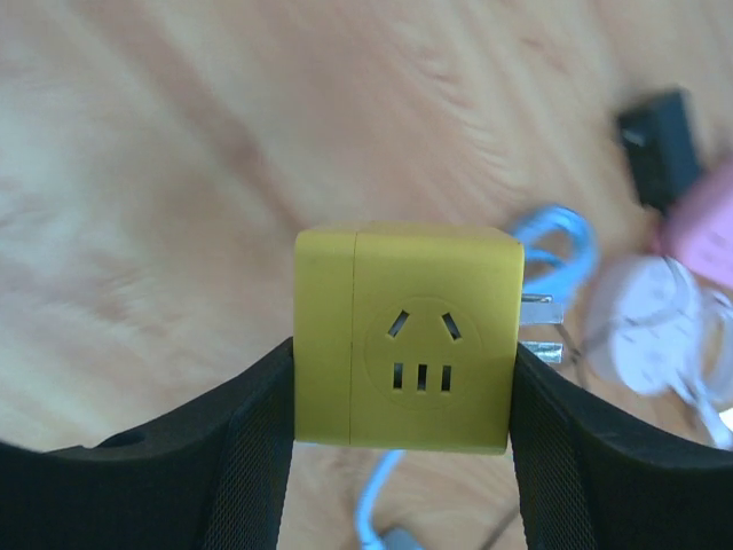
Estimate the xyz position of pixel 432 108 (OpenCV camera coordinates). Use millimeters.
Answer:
(37, -92, 273)

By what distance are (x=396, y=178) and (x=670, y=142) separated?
0.197m

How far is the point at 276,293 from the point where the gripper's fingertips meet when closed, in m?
0.115

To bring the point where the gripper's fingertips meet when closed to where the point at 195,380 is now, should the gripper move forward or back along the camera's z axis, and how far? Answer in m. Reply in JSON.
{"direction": "forward", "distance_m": 0.089}

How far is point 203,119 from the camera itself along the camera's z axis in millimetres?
226

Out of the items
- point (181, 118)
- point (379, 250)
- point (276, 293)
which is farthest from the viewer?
point (276, 293)

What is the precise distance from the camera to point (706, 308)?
0.398 metres

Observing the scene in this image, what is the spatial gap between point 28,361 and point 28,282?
1.27 inches

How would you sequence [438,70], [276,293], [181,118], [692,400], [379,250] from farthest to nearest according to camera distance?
1. [692,400]
2. [438,70]
3. [276,293]
4. [181,118]
5. [379,250]

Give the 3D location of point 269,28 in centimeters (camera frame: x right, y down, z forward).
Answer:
(-4.4, -11.4, 23.4)

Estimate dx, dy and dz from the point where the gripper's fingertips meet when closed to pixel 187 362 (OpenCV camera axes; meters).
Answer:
(-0.094, 0.021, 0.087)

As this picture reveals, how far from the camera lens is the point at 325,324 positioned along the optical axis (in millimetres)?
120

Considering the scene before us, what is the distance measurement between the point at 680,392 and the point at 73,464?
45.5 cm

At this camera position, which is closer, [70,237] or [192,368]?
[70,237]

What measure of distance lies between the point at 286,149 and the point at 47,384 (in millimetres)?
144

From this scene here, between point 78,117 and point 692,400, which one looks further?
point 692,400

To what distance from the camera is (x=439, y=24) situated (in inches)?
10.59

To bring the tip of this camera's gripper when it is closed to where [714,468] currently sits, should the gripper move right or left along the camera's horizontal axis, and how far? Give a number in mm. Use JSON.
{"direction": "right", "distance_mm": 19}

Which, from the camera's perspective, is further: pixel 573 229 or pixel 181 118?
pixel 573 229

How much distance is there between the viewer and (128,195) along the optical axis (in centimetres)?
21.8

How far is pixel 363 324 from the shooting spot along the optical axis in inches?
4.70

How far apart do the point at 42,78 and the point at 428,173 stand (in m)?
0.179

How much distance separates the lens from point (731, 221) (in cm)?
34.9

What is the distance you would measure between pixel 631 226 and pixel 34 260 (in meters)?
0.363

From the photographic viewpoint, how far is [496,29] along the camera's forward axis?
0.285 m

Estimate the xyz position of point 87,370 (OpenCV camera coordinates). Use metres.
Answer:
(-0.118, 0.041, 0.219)

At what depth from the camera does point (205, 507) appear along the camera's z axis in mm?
70
